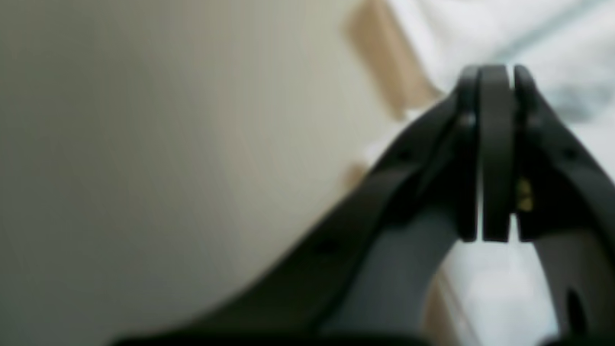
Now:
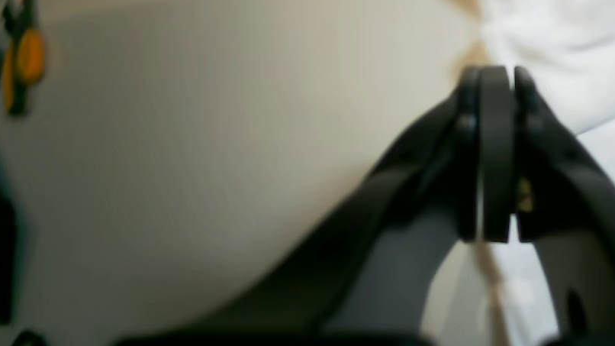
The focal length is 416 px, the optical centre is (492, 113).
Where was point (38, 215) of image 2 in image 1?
out of view
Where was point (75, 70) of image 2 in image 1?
out of view
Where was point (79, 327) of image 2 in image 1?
out of view
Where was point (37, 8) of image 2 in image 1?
out of view
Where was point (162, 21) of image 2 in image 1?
out of view
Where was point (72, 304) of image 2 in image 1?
out of view
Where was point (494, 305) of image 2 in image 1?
hidden
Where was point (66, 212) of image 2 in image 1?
out of view
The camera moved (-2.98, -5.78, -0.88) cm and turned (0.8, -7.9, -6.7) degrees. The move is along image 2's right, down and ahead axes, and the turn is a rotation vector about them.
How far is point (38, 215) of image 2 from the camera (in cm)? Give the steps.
Same point in image 1: out of view, so can't triangulate
Depth by eye ≈ 35.2 cm
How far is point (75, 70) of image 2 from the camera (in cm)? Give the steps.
Same point in image 1: out of view, so can't triangulate
Depth by eye ≈ 35.1 cm
